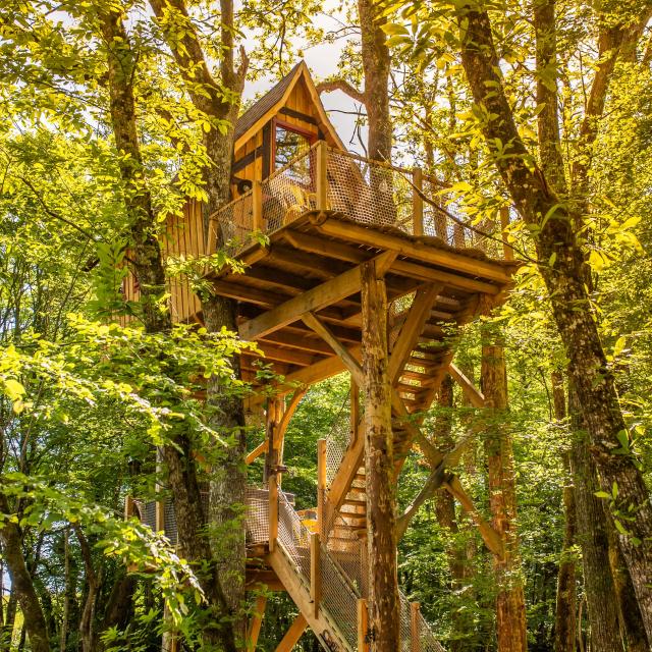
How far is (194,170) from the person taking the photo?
23.7ft

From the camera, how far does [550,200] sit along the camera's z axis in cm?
402

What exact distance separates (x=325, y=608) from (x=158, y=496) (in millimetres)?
5798

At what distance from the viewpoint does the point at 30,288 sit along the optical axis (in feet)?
50.9

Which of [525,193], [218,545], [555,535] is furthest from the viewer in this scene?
[555,535]

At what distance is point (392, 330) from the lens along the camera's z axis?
12.5 metres

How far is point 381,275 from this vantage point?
33.5ft

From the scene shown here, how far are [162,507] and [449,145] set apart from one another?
8.73 meters

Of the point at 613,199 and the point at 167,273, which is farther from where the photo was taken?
the point at 613,199

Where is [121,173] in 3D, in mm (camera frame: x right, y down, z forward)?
(-1714, -1278, 6402)

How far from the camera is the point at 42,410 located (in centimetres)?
468

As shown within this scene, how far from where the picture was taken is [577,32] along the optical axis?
30.1ft

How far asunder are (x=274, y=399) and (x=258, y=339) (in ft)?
9.62

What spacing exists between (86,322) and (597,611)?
7.66 meters

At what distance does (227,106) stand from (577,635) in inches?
705

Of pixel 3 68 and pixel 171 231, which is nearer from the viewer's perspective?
pixel 3 68

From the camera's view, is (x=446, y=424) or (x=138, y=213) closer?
(x=138, y=213)

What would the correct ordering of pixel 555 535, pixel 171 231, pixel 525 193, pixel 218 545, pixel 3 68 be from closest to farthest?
pixel 525 193 → pixel 3 68 → pixel 218 545 → pixel 171 231 → pixel 555 535

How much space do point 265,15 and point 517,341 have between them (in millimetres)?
8466

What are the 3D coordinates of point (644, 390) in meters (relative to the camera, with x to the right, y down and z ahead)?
(3.24, 0.66, 7.77)

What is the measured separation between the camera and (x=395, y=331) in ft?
40.4

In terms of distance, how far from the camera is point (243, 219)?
1062 cm

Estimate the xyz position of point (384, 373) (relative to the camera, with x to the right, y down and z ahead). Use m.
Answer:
(0.77, 0.62, 9.97)
